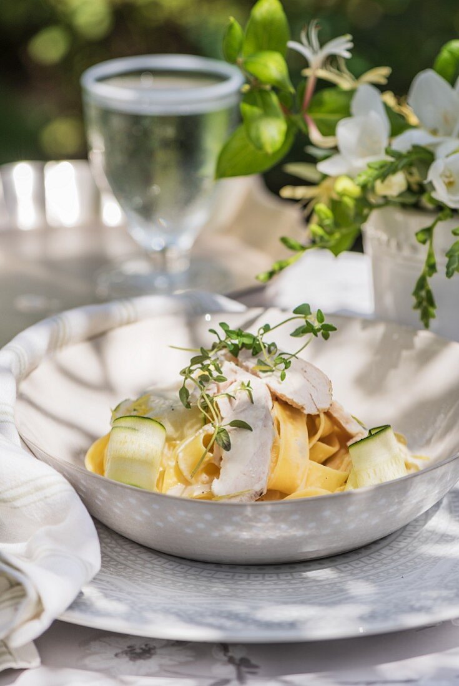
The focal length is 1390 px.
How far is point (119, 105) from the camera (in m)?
0.819
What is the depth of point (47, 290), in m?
0.874
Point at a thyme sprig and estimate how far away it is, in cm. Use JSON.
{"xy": [265, 363], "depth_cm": 56.4}
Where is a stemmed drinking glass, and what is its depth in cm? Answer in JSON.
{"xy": [159, 158], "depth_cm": 82.4}
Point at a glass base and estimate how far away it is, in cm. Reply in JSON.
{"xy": [159, 280], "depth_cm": 88.0}
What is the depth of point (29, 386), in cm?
60.1
